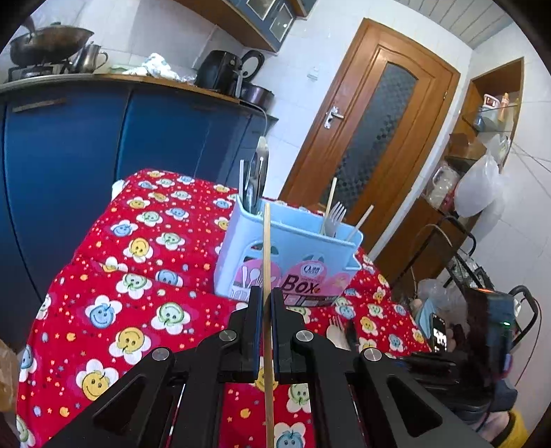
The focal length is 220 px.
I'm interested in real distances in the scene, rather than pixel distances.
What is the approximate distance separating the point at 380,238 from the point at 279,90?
139.3 cm

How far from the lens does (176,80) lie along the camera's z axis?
1.786 ft

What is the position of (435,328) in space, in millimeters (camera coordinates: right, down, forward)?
(437, 273, 417)

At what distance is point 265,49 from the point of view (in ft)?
4.270

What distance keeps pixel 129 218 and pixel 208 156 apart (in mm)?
838

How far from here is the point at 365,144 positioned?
55.32 inches

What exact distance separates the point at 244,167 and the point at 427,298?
68.4 cm

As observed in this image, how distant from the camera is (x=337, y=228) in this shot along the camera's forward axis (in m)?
0.316

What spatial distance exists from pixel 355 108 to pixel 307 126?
388mm

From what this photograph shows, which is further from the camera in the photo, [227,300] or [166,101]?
[166,101]

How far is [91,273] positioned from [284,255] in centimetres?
22.4

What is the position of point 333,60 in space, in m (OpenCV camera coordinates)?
(0.438, -1.229, 1.244)

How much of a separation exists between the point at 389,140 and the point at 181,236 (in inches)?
61.11

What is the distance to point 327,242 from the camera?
238mm

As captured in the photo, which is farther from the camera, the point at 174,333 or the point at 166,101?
the point at 166,101

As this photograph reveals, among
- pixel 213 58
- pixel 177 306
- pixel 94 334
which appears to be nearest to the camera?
pixel 94 334

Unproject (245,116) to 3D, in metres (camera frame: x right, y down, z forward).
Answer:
(-0.167, -0.620, 1.139)

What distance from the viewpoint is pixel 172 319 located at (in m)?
0.187

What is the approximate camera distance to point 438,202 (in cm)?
104.1

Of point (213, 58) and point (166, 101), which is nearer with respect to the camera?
point (166, 101)

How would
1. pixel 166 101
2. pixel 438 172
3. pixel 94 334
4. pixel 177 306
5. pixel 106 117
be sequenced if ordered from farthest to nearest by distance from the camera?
pixel 438 172, pixel 166 101, pixel 106 117, pixel 177 306, pixel 94 334

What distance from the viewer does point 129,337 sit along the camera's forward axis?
14.5cm

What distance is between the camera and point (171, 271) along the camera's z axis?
25.3 centimetres
